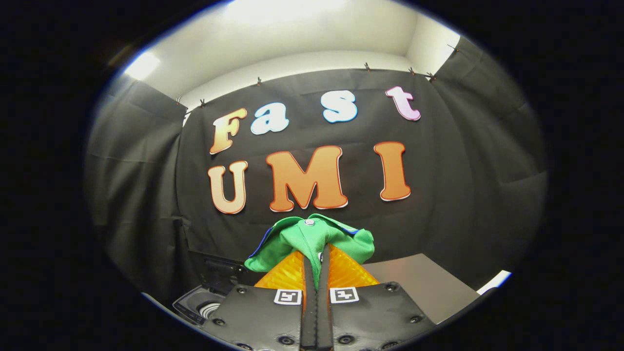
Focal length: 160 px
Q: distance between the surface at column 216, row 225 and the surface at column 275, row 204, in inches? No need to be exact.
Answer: 18 in
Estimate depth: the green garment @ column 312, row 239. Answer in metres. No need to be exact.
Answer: 0.13 m
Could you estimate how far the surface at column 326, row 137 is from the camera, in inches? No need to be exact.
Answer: 30 in
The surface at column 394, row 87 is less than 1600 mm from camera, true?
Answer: yes
